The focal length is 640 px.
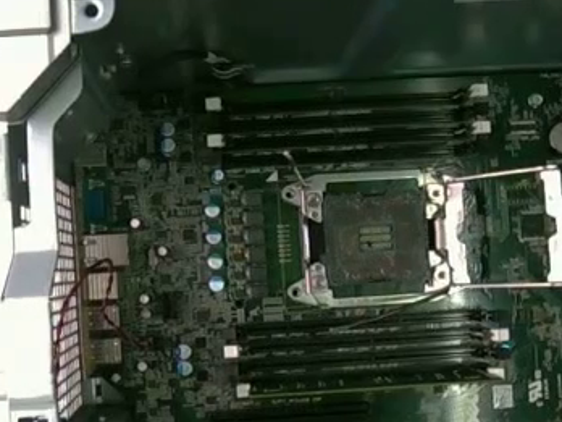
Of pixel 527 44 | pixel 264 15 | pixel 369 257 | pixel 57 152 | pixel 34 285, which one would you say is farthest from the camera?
pixel 369 257

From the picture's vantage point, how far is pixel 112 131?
1.176 feet

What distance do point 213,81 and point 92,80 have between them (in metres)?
0.116

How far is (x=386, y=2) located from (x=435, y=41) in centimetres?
7.7

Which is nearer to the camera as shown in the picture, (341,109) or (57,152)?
(57,152)

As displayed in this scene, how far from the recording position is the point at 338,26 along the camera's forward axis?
28.0 cm

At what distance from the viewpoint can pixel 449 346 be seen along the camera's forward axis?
1.205 feet

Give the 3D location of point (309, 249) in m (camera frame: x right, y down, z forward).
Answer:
(0.015, 0.022, 0.363)

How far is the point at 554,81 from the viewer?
39.2cm

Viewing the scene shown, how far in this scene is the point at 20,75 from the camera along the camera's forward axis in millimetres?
212

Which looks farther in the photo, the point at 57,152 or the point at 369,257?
the point at 369,257

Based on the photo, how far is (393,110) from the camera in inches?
14.83

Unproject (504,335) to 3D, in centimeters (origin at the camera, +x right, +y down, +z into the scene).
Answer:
(12.1, 6.8, 35.7)

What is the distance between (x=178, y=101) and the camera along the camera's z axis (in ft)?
1.187

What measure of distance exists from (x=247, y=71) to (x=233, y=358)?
15.4cm

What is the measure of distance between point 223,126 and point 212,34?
8.6 cm

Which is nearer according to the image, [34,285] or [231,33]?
[34,285]

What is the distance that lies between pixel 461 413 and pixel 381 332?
0.213ft

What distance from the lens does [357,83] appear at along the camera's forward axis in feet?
1.236

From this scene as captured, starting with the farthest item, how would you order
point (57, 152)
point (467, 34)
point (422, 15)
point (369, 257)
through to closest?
point (369, 257) → point (467, 34) → point (422, 15) → point (57, 152)

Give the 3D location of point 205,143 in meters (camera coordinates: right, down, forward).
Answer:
(-0.042, -0.037, 0.356)

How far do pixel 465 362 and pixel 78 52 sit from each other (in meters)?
0.265

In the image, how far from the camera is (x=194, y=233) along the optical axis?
358mm
